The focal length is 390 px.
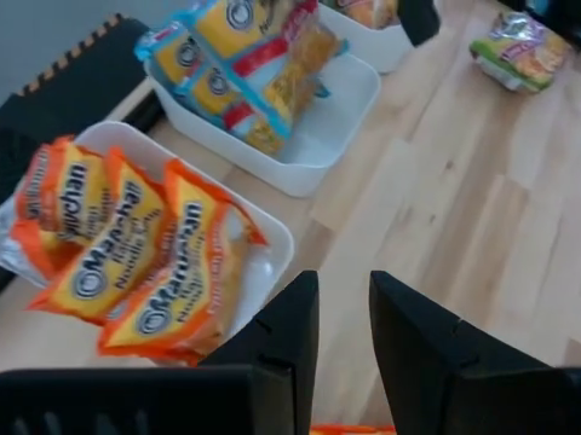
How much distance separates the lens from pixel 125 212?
0.955 feet

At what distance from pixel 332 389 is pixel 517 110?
432 millimetres

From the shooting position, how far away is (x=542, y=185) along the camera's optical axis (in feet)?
1.532

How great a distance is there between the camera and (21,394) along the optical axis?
0.036 metres

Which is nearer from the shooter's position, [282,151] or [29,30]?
[282,151]

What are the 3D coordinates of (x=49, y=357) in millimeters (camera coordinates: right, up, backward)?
(-199, -116, -329)

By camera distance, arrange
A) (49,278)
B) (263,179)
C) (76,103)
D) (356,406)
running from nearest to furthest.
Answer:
1. (49,278)
2. (356,406)
3. (263,179)
4. (76,103)

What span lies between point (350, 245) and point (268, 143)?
13.4 centimetres

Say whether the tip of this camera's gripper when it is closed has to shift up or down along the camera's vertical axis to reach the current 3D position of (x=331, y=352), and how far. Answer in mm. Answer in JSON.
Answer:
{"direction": "down", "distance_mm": 105}

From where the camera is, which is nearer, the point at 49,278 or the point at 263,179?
the point at 49,278

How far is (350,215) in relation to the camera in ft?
1.369

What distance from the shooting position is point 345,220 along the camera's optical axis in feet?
1.360

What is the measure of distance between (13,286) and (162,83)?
0.219 meters

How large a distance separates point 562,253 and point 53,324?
524 millimetres

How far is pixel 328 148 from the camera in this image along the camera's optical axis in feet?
1.437

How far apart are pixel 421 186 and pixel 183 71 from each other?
27.8 cm

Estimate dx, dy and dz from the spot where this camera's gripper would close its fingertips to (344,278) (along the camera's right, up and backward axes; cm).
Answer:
(3.9, -4.1, -28.1)

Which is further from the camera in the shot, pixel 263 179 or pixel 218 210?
pixel 263 179

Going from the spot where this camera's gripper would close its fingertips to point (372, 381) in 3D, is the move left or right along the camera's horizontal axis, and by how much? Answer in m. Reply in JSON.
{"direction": "right", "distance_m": 0.060}

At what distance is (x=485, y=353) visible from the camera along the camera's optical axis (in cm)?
6.1

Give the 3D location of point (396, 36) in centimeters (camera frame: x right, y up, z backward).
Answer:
(12.3, 21.0, -44.9)

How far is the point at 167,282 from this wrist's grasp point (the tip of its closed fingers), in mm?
177

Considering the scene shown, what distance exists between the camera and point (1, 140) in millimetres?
694

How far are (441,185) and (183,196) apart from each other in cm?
30.6

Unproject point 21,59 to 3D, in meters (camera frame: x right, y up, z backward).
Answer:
(-0.941, 0.553, -1.406)

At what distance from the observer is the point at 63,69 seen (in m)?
1.404

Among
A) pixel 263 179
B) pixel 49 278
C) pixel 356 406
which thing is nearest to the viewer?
pixel 49 278
